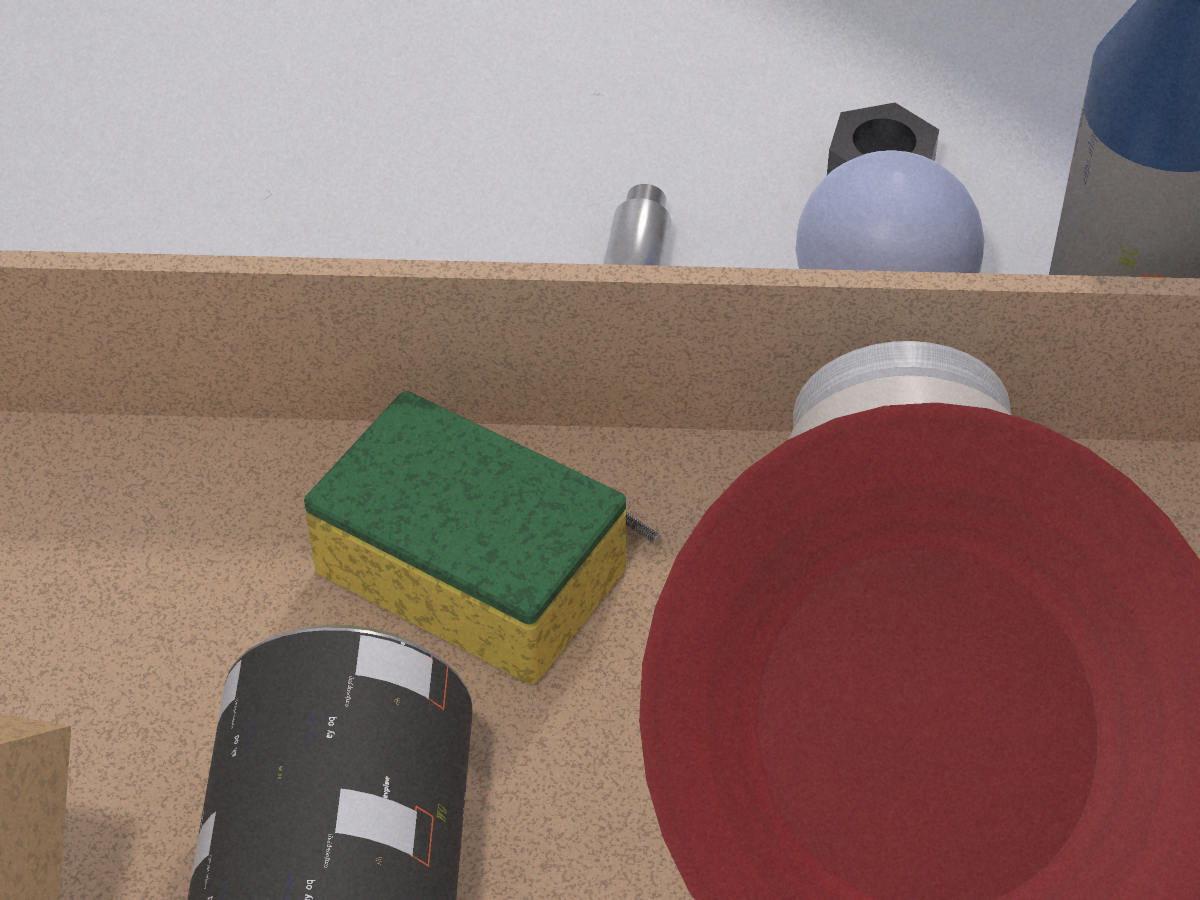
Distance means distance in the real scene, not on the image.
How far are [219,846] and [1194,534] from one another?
34.8 centimetres

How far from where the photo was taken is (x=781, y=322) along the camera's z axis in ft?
2.52

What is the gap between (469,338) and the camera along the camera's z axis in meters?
0.78

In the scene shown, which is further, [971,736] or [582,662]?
[582,662]

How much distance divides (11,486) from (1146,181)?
394 millimetres

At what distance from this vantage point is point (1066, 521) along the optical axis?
673 millimetres

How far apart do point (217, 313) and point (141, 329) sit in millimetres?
28

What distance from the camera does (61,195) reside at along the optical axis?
35.24 inches

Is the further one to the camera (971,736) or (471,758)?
(471,758)

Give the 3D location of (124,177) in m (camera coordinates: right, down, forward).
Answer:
(-0.185, -0.106, 0.902)

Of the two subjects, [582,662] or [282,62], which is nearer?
[582,662]

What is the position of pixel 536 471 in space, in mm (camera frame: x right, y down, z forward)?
(-20, 7, 748)

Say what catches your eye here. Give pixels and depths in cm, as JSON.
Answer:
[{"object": "sponge", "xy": [468, 535], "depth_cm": 73.1}, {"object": "ball", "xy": [890, 218], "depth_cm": 79.5}]

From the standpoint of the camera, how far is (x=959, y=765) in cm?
66.0

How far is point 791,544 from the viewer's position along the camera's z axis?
656 mm

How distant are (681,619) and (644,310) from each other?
0.16 metres

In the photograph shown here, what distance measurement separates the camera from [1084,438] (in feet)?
2.65

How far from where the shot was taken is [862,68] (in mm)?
942
